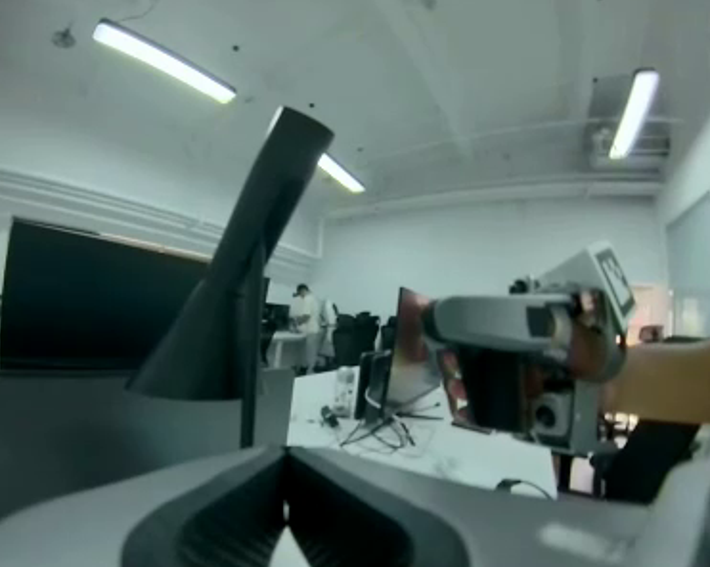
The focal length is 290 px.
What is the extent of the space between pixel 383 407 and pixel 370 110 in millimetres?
3630

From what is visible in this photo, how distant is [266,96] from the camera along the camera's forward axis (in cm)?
313.7

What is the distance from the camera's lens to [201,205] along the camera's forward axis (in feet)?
11.98

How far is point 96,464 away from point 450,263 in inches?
186.44

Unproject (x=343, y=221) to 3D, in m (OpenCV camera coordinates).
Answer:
(-0.198, -1.194, 5.571)

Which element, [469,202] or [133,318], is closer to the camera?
[133,318]

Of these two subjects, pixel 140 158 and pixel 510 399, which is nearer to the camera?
pixel 510 399

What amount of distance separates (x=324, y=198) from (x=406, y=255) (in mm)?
1970

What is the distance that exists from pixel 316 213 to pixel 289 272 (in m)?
1.29

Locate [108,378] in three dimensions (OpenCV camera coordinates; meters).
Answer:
(-0.329, 0.126, 0.284)

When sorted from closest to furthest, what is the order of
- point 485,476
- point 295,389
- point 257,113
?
point 485,476
point 295,389
point 257,113

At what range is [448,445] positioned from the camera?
0.88m

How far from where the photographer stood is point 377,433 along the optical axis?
2.998ft

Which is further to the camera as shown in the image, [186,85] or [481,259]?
[481,259]

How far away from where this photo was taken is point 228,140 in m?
3.86

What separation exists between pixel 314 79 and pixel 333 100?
0.39 metres

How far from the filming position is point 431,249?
4753 millimetres

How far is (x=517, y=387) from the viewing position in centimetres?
20.5

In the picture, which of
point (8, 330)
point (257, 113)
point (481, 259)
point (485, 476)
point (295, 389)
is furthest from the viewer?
point (481, 259)

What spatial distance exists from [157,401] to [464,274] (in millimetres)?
4547

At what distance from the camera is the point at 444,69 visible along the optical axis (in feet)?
8.96

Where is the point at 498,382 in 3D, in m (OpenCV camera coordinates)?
(0.112, 0.072, 0.213)

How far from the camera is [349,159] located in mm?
4481
